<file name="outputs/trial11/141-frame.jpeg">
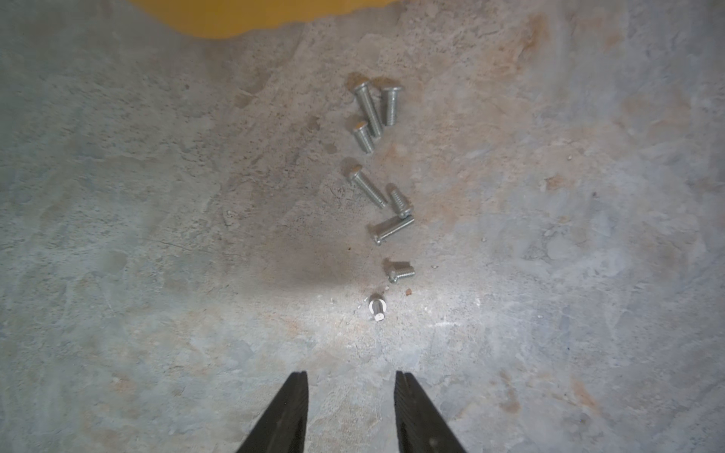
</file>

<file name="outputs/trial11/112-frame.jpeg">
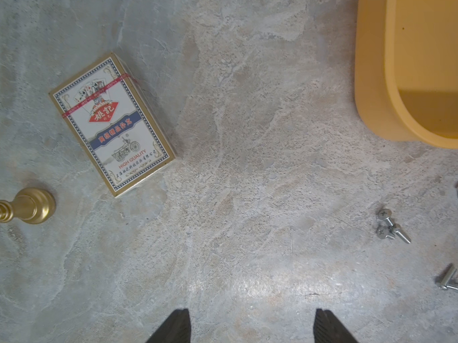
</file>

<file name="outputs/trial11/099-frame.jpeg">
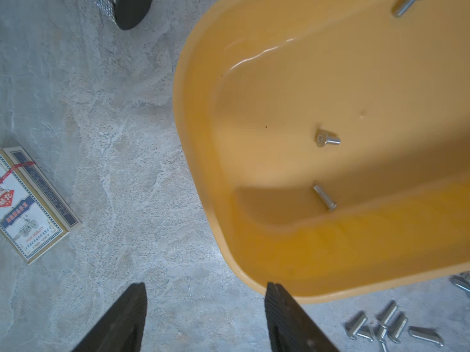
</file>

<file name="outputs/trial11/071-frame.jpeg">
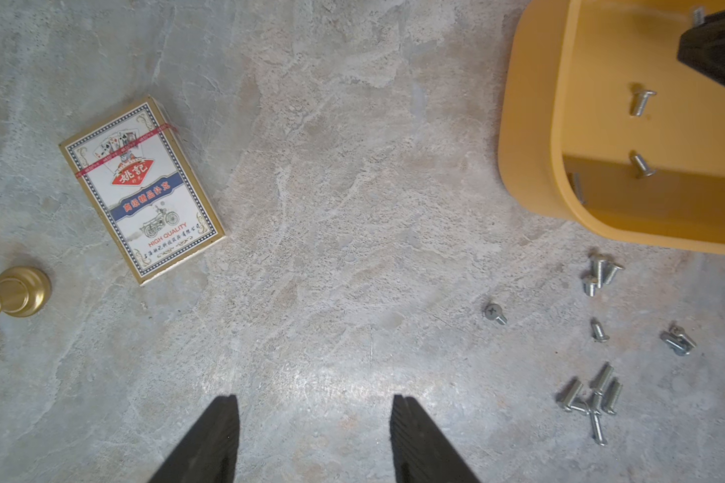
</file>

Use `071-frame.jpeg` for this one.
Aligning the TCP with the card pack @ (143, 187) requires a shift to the left.
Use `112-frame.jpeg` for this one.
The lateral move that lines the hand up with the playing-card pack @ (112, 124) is 0.109 m left.
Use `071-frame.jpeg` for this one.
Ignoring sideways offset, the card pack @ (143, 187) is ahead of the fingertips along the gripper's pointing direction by 0.114 m.
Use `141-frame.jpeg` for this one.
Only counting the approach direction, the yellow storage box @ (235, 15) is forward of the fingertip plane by 0.071 m.
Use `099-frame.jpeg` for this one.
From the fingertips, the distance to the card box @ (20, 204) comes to 0.189 m.
